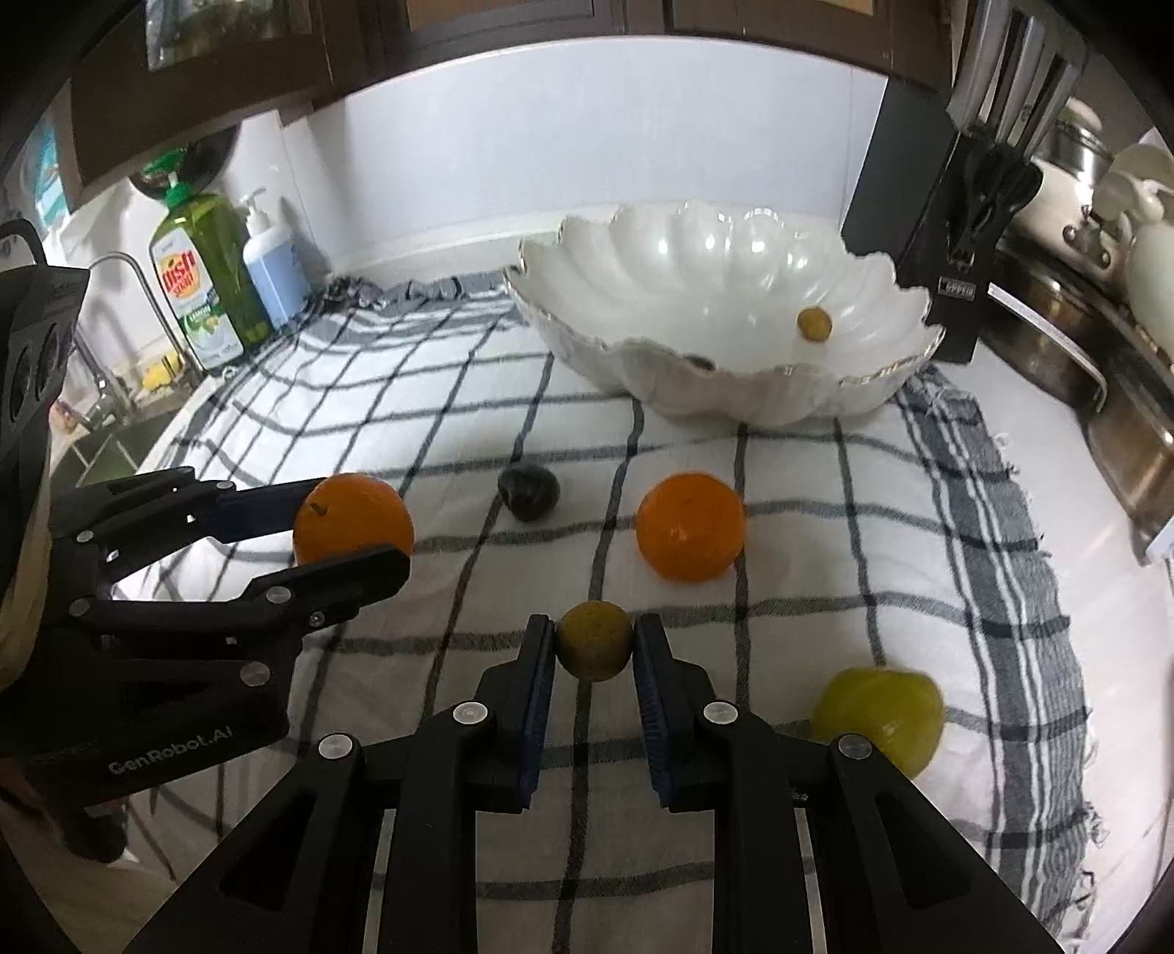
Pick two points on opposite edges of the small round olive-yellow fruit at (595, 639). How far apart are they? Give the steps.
Physical span ≈ 2.3 cm
Edge pixels: (595, 600), (595, 682)
Apparent span = 682 − 600 = 82 px
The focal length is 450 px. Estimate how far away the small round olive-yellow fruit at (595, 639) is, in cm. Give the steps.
Depth = focal length × physical span ÷ apparent span = 450 × 2.3 ÷ 82 = 12.6 cm
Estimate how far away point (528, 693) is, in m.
0.09
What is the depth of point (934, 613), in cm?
15.9
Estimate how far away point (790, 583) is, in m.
0.18
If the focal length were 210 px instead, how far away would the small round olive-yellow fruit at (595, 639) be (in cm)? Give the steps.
Depth = focal length × physical span ÷ apparent span = 210 × 2.3 ÷ 82 = 5.9 cm
